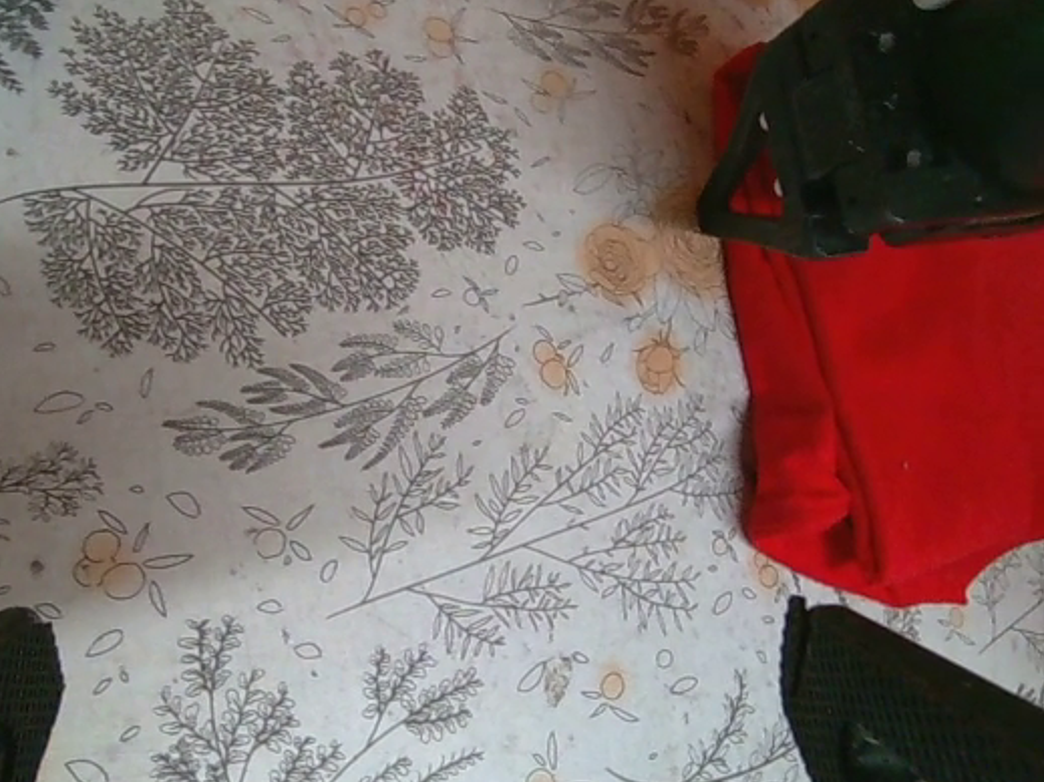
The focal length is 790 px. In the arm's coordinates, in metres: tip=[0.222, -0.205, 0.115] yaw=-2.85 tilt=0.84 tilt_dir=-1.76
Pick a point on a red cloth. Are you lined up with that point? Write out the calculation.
Red cloth: pixel (896, 358)
Spot straight below the gripper: (212, 616)
Offset right in the image ≈ 0.255 m
Offset up in the image ≈ 0.090 m
Image right, in the arm's axes = (cos(yaw), sin(yaw)) = (cos(-2.85), sin(-2.85)) = (-0.958, -0.287)
Image up, in the arm's axes = (-sin(yaw), cos(yaw)) = (0.287, -0.958)
Move = offset right × image right + offset up × image up = 0.255 × (-0.958, -0.287) + 0.090 × (0.287, -0.958) = (-0.218, -0.159) m
Goal = tip + move = (0.222, -0.205) + (-0.218, -0.159) = (0.004, -0.364) m
Length of the move = √((-0.218)² + (-0.159)²) = 0.270 m
Lined up (within 0.02 m)? 0.270 ≥ 0.02, so no
